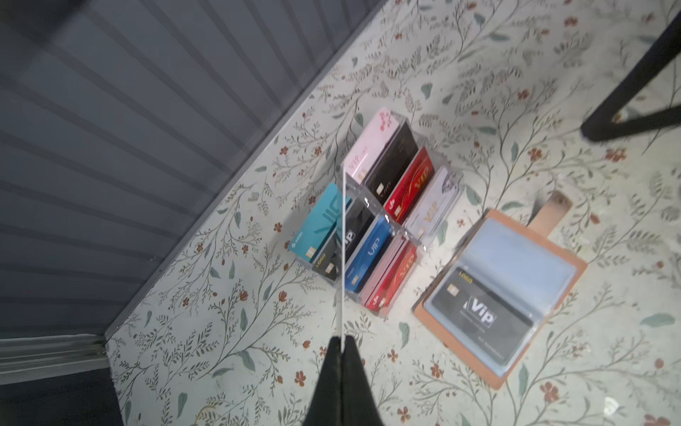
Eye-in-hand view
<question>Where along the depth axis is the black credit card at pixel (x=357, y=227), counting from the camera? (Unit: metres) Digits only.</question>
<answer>0.285</answer>
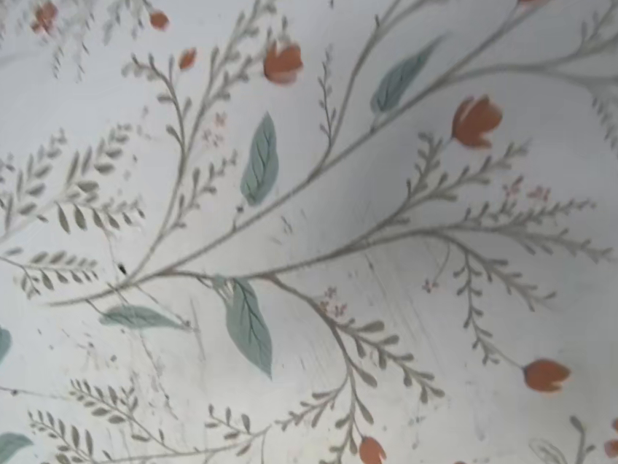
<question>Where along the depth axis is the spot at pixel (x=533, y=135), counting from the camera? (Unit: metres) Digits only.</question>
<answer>0.147</answer>
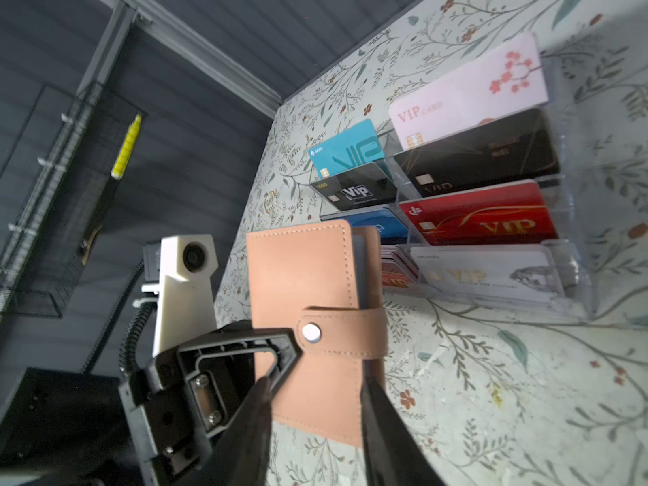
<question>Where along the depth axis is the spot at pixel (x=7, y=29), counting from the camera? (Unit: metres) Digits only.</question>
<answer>0.474</answer>
